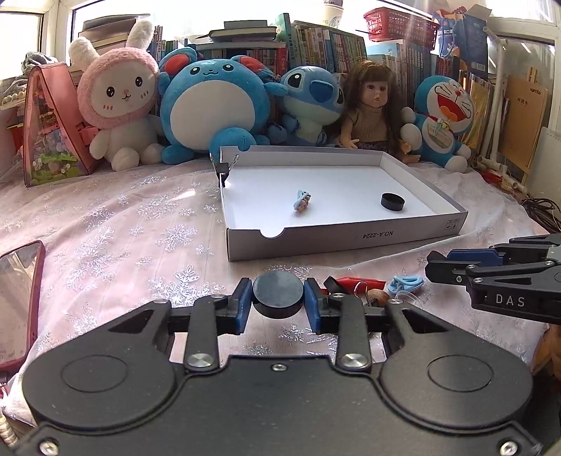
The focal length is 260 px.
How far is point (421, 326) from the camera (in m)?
0.079
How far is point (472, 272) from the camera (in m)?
0.143
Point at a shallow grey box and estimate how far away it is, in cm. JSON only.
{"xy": [345, 182], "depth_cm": 39.4}
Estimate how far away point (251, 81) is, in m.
0.416
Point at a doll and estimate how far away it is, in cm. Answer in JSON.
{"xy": [371, 121], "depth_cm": 51.3}
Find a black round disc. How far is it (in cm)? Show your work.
Position in the image: (277, 290)
Edge pixels: (253, 294), (303, 294)
Apparent size = 303 − 253 = 50 px
True size ≈ 2.6 cm
Depth = focal length × true size ÷ apparent size = 260 × 2.6 ÷ 50 = 13.5 cm
